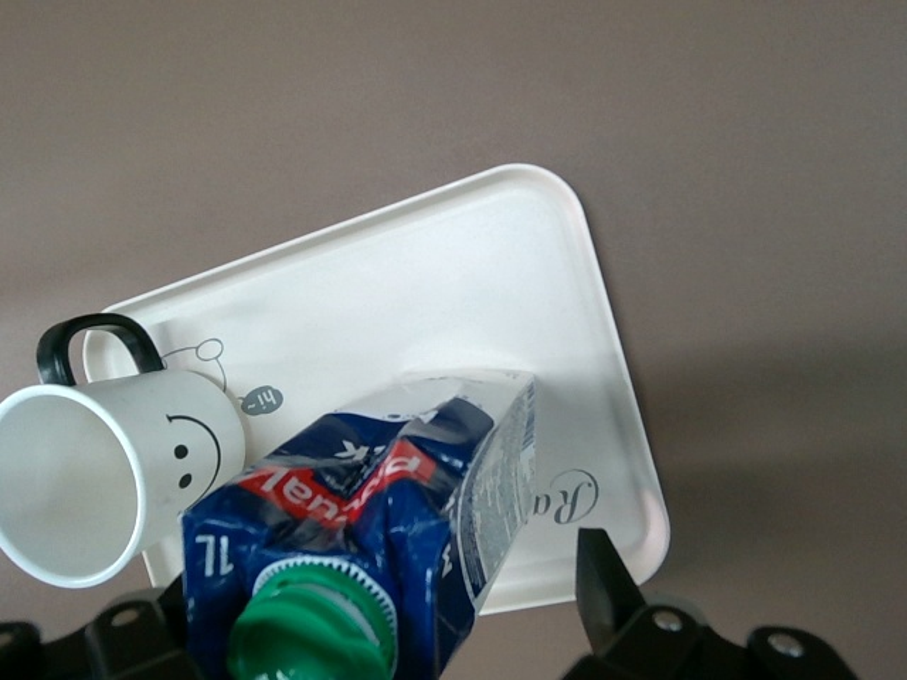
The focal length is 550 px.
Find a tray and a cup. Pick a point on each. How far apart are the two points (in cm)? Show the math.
Tray: pixel (471, 275), depth ≈ 28.4 cm
Cup: pixel (105, 459), depth ≈ 30.3 cm
Gap across the image ≈ 22.6 cm
Depth gap = 30.3 - 28.4 = 1.9 cm
Distance = sqrt(gap across the image^2 + depth gap^2) = sqrt(22.6^2 + 1.9^2) = 22.7 cm
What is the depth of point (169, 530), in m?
0.262
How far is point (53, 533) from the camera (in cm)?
27.0
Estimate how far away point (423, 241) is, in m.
0.288
